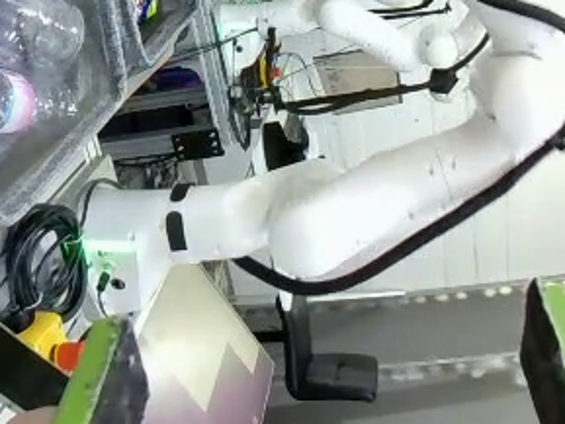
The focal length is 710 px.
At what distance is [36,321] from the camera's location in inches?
31.77

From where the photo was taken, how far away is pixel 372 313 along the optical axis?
3.989 meters

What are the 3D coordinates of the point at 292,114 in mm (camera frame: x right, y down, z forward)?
(39, -361, 2612)

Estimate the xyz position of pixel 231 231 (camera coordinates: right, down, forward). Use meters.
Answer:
(-0.069, 0.027, 0.972)

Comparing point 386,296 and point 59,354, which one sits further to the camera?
point 386,296

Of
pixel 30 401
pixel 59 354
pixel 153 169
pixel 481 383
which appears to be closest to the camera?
pixel 30 401

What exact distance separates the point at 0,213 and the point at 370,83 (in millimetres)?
2412

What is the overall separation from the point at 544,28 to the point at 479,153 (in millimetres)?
178

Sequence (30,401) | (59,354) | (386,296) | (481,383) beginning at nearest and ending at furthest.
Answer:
(30,401) < (59,354) < (481,383) < (386,296)

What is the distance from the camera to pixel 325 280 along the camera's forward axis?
984mm

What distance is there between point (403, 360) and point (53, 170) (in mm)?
3368

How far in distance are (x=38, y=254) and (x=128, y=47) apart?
0.317 meters

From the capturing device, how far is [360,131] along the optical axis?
3668 millimetres

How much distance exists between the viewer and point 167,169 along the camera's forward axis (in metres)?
2.254

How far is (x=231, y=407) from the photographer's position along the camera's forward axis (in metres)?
1.244

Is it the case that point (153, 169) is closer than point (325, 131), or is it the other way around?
point (153, 169)

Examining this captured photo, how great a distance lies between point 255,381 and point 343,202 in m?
0.575

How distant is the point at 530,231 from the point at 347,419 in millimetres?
1416

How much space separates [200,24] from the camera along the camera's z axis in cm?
197.0

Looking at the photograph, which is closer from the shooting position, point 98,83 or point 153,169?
point 98,83

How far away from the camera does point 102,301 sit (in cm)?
100.2

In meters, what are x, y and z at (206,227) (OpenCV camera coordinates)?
(-0.104, 0.022, 0.973)

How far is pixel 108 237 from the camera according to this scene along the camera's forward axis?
978 mm
